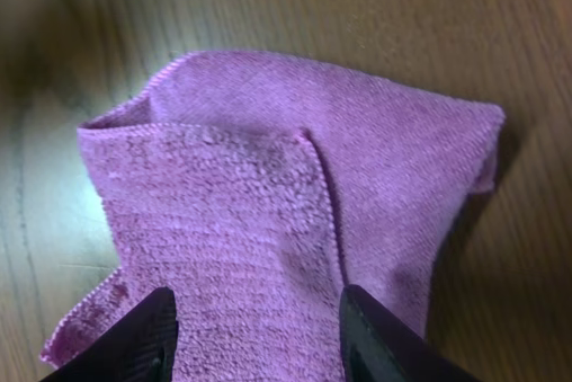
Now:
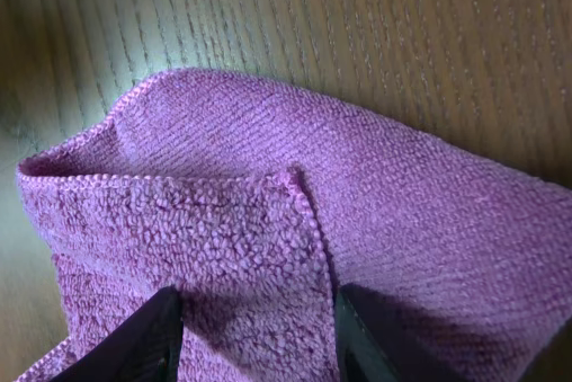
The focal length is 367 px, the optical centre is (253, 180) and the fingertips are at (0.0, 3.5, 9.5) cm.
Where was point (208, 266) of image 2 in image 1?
[238, 184]
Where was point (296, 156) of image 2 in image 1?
[289, 103]
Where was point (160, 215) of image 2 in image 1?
[205, 147]
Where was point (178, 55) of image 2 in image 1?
[206, 33]
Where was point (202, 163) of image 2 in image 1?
[219, 119]
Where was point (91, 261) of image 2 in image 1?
[141, 201]
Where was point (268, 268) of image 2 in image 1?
[282, 186]
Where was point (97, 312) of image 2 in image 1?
[144, 243]
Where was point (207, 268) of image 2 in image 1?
[237, 185]
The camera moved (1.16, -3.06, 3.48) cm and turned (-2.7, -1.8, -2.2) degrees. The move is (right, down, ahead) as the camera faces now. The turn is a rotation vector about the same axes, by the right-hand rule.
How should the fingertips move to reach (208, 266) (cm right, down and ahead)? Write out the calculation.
In image 1: (238, 184)
Lens distortion: small
Corrected for the turn = (238, 184) rotated by (2.7, 1.8, 2.2) degrees = (250, 166)
Disparity in y = 166 - 266 = -100 px
Pixels from centre = 166 - 180 = -14 px
Depth = (focal length * move down - pixels from centre * move ahead) / disparity = (367 * (-3.06) - (-14) * 3.48) / (-100) = (-1123.02 - (-48.72)) / (-100) = -1074.3 / (-100) = 10.7 cm
Right of the camera = (x - centre x) * depth / focal length = (208 - 253) * 10.7 / 367 = -1.3 cm
Down from the camera = (y - centre y) * depth / focal length = (266 - 180) * 10.7 / 367 = 2.5 cm
Offset = (right, down, depth) - fingertips = (-1.3, 2.5, 10.7) - (0.0, 3.5, 9.5) = (-1.3, -1.0, 1.2) cm
Between the fingers? maybe
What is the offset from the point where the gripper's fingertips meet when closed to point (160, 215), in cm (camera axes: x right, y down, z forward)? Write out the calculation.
In image 1: (205, 147)
Lens distortion: small
Corrected for the turn = (205, 147) rotated by (2.7, 1.8, 2.2) degrees = (218, 128)
Disparity in y = 128 - 215 = -87 px
Pixels from centre = 128 - 180 = -52 px
Depth = (focal length * move down - pixels from centre * move ahead) / disparity = (367 * (-3.06) - (-52) * 3.48) / (-87) = (-1123.02 - (-180.96)) / (-87) = -942.06 / (-87) = 10.8 cm
Right of the camera = (x - centre x) * depth / focal length = (160 - 253) * 10.8 / 367 = -2.7 cm
Down from the camera = (y - centre y) * depth / focal length = (215 - 180) * 10.8 / 367 = 1.0 cm
Offset = (right, down, depth) - fingertips = (-2.7, 1.0, 10.8) - (0.0, 3.5, 9.5) = (-2.7, -2.5, 1.3) cm
Between the fingers? no
